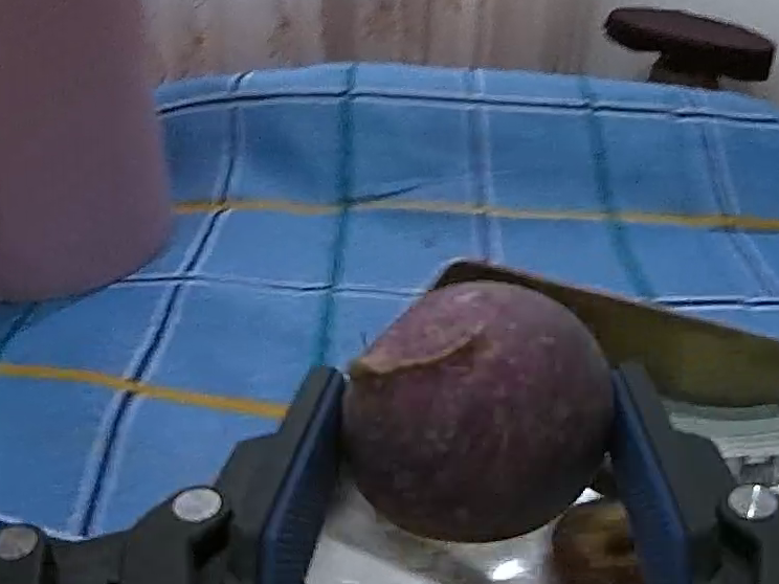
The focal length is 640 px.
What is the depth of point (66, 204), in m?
0.260
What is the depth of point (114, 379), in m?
0.224
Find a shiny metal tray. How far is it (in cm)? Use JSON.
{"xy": [734, 394], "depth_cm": 23.3}
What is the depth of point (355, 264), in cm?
32.1
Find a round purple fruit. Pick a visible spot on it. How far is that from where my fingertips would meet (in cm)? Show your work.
Where the fingertips would meet: at (473, 385), depth ≈ 13.1 cm
Round purple fruit: at (479, 408), depth ≈ 9.2 cm
Forward = object depth − fingertip depth = 9.2 − 13.1 = -3.9 cm
Right of the fingertips ≈ 0.1 cm
Down from the fingertips ≈ -0.7 cm
Straight-line distance = √(forward² + right² + down²) = √((-3.9)² + 0.1² + (-0.7)²) = 4.0 cm
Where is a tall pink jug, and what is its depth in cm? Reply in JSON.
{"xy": [10, 80], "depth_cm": 22.3}
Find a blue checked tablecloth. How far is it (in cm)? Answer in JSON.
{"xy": [598, 173], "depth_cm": 38.8}
